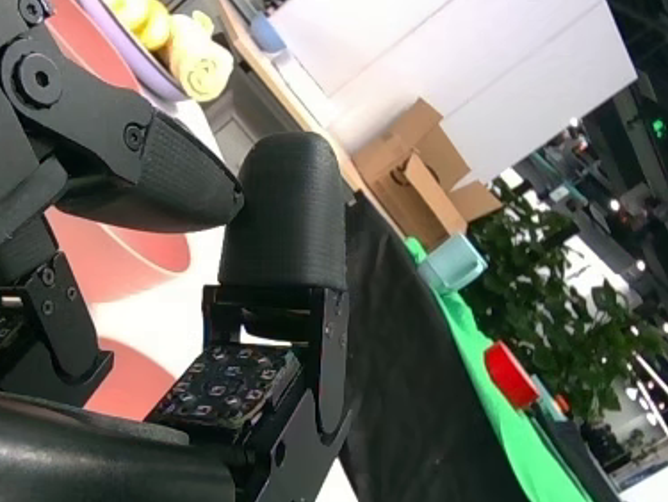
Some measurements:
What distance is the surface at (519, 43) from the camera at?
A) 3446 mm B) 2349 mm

B)

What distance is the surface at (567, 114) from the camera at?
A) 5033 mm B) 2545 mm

B)

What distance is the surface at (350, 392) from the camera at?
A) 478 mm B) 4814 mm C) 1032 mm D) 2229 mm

C)

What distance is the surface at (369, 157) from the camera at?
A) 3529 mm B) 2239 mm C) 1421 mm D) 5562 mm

B)

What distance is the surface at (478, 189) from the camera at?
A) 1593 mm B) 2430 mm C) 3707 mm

B)

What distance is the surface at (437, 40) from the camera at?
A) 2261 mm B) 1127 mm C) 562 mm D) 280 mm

A)

